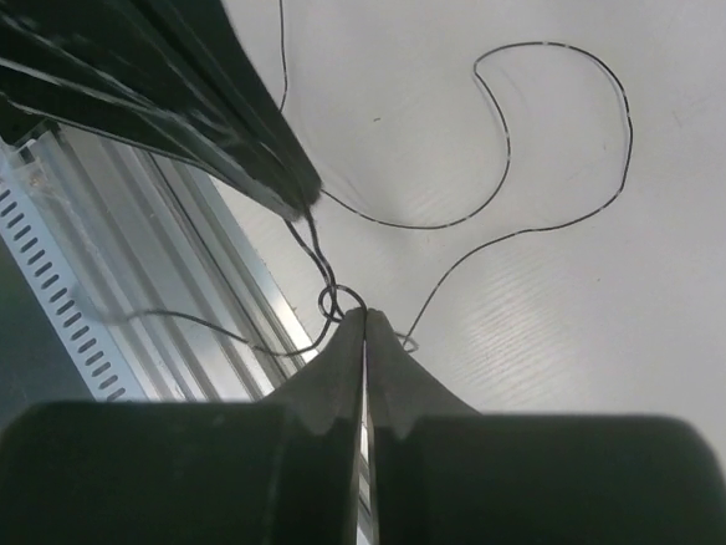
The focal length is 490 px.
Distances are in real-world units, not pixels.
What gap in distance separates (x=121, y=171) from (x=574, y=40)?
1.062 ft

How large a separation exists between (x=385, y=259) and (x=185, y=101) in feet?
0.761

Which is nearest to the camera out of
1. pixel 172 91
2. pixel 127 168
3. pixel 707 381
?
pixel 172 91

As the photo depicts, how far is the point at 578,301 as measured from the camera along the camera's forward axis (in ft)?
1.002

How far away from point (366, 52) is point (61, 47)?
25.5 cm

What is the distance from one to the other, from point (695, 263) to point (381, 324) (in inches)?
10.19

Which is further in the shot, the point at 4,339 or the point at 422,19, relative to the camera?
the point at 4,339

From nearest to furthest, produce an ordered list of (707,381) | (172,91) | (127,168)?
1. (172,91)
2. (707,381)
3. (127,168)

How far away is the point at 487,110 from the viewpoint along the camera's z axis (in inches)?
12.29

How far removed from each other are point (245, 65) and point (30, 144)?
0.355m

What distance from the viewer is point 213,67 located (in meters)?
0.091

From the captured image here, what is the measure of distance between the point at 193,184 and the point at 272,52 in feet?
0.352

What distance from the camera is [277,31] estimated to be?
33.4 cm

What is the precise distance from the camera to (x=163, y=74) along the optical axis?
0.304 ft

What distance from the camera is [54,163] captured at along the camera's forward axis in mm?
362

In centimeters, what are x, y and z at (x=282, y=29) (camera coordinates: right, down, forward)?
(-5.5, -16.7, 33.3)

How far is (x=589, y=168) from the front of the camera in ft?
0.995

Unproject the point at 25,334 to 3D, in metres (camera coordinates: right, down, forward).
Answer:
(-0.258, 0.047, 0.369)

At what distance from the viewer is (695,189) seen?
294 mm

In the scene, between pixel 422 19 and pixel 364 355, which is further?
pixel 422 19

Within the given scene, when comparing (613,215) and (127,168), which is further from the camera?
(127,168)

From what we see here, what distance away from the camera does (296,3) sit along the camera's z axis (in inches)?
13.05

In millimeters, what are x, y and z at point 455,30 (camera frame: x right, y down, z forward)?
(60, -158, 315)
